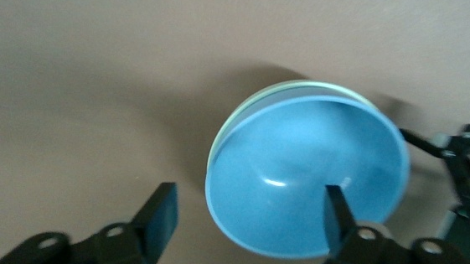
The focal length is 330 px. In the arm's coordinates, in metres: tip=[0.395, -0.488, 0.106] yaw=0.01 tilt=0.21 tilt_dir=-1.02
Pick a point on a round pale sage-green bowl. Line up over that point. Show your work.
Round pale sage-green bowl: at (251, 109)
Where the gripper would land: (244, 134)
Offset right in the image ≈ 0.004 m
Offset up in the image ≈ 0.040 m
Image right, in the arm's axes = (cos(yaw), sin(yaw)) = (cos(0.01), sin(0.01)) = (1.000, 0.010)
Image up, in the arm's axes = (-sin(yaw), cos(yaw)) = (-0.010, 1.000)
Move = offset right × image right + offset up × image up = 0.004 × (1.000, 0.010) + 0.040 × (-0.010, 1.000) = (0.004, 0.040) m
Goal = tip + move = (0.395, -0.488) + (0.004, 0.040) = (0.399, -0.448) m
Length of the move = √(0.004² + 0.040²) = 0.040 m
Lined up to begin with (within 0.02 m)? 0.040 ≥ 0.02, so no
